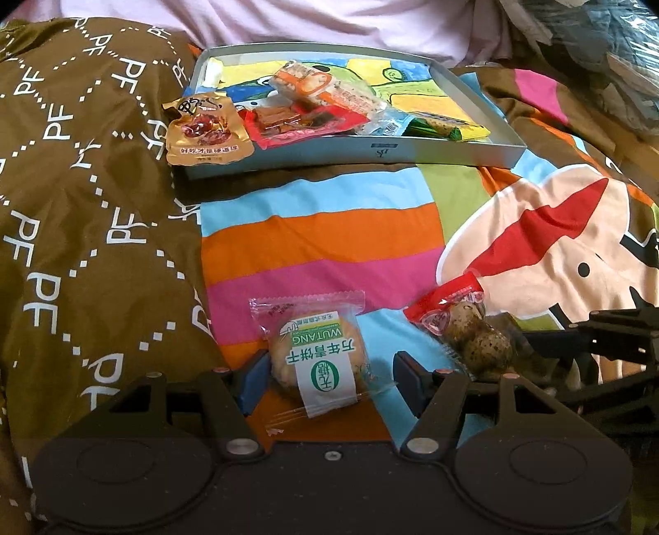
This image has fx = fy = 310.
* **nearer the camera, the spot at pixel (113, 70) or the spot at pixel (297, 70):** The spot at pixel (113, 70)
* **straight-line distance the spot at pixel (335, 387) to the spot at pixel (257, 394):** 3.6 cm
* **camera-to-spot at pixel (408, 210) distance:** 24.8 cm
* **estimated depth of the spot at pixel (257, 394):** 11.7 cm
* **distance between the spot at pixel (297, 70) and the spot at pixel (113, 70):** 17.6 cm
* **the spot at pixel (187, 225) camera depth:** 19.6 cm
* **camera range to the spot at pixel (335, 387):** 13.3 cm
